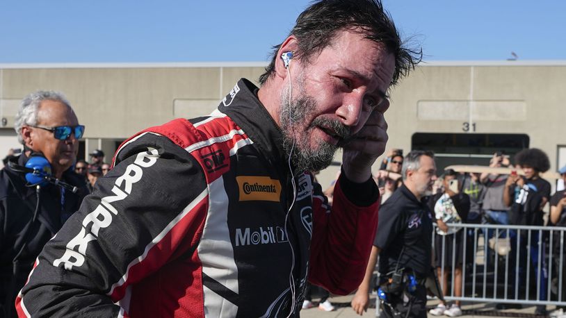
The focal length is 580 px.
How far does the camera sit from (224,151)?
1576 mm

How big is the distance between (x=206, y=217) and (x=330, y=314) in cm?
684

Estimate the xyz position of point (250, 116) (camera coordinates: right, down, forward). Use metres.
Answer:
(-0.10, -0.13, 1.74)

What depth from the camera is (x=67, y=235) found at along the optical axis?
1.36 metres

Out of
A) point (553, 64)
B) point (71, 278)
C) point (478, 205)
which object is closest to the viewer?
point (71, 278)

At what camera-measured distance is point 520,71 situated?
2017 centimetres

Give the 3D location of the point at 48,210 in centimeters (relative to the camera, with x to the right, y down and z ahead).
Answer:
(-131, 29, 322)

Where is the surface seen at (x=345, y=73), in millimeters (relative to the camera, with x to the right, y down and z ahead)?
(182, -251, 1686)

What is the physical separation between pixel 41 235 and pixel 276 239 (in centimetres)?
193

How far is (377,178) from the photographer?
9.20 m

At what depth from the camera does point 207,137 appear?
1.58 metres

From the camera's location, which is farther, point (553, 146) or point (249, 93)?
point (553, 146)

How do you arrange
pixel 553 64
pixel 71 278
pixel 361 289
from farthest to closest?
pixel 553 64
pixel 361 289
pixel 71 278

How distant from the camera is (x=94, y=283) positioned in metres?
1.33

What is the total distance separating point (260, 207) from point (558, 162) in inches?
809

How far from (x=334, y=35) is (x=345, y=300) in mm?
7408

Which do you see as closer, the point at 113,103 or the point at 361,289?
the point at 361,289

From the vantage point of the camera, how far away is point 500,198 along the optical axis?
9.65m

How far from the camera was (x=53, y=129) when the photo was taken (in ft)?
11.3

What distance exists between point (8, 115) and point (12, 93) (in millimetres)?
943

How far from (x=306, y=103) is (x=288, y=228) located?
1.25 ft

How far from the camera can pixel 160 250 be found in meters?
1.39

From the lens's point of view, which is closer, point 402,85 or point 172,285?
point 172,285
